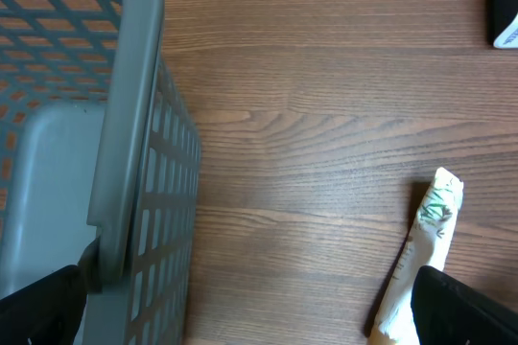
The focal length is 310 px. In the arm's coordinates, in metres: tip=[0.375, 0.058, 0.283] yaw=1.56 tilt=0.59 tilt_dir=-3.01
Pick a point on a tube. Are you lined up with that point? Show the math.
Tube: at (430, 236)
Spot straight below the gripper: (264, 230)
Error right in the picture ≈ 0.174 m
Error up in the picture ≈ -0.002 m
Picture right, in the arm's axes = (cos(yaw), sin(yaw)) = (cos(1.56), sin(1.56)) = (0.011, 1.000)
Picture up, in the arm's axes = (-sin(yaw), cos(yaw)) = (-1.000, 0.011)
Move = error right × picture right + error up × picture up = 0.174 × (0.011, 1.000) + (-0.002) × (-1.000, 0.011) = (0.004, 0.174) m
New position = tip + move = (0.375, 0.058) + (0.004, 0.174) = (0.379, 0.232) m
Length of the move = √(0.004² + 0.174²) = 0.174 m
Lined up (within 0.02 m)? 0.174 ≥ 0.02, so no
